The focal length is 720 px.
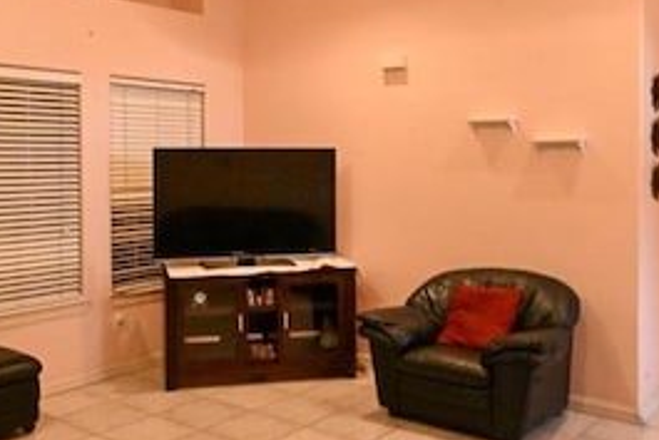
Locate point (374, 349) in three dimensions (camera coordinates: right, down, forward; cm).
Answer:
(25, 76, 436)

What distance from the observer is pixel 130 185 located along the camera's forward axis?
517cm

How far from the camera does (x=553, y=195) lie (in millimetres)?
4599

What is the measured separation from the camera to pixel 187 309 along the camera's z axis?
191 inches

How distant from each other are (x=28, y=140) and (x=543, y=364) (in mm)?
3398

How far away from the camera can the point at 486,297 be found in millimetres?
4466

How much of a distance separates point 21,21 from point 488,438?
3.78 m

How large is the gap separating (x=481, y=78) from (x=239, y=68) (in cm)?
216

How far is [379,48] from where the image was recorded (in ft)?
17.3

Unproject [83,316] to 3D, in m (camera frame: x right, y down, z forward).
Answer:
(-1.72, 0.67, 4.88)

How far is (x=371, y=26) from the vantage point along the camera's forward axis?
17.4ft

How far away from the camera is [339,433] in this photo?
414cm

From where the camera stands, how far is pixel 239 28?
19.7ft

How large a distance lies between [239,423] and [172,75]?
2.68 m

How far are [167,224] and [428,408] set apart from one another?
6.97 feet

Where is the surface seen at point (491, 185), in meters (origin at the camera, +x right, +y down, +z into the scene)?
(1.05, -0.24, 4.84)

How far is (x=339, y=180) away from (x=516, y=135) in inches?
56.3

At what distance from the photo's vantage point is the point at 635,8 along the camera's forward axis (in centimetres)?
423
